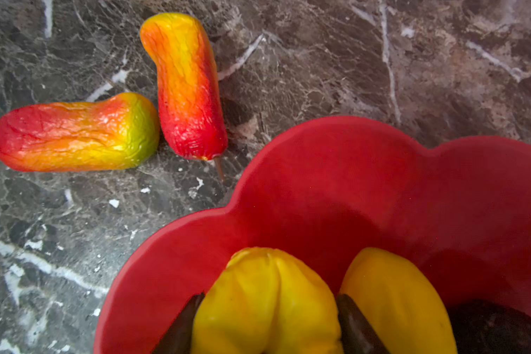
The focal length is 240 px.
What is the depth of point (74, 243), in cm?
14.1
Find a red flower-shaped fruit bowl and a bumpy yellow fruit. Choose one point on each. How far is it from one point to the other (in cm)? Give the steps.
Red flower-shaped fruit bowl: pixel (477, 207), depth ~ 11.5 cm
Bumpy yellow fruit: pixel (268, 309), depth ~ 7.1 cm
Gap across the image ~ 10.4 cm
Depth gap = 11.5 - 7.1 = 4.4 cm
Straight-line distance = sqrt(gap across the image**2 + depth gap**2) = sqrt(10.4**2 + 4.4**2) = 11.3 cm
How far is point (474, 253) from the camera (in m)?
0.123
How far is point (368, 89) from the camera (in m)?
0.156
